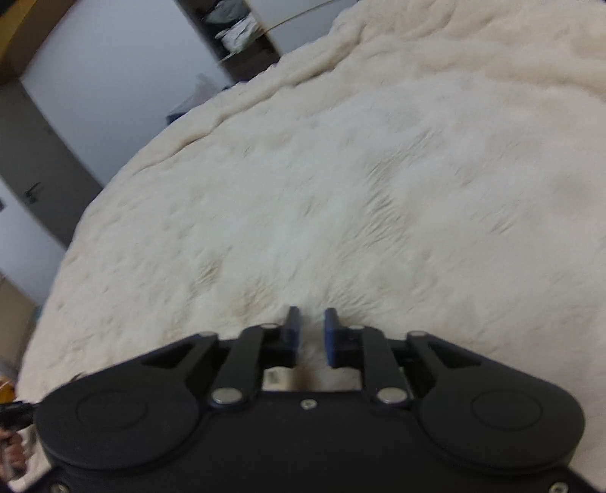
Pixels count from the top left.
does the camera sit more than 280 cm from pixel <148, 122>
No.

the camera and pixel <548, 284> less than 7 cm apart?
No.

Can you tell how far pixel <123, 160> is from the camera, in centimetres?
199.1 cm.

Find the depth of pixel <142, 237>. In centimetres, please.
44.8 cm.

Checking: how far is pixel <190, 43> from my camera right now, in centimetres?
140.6 cm.

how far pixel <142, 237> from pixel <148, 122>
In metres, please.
1.929 m.

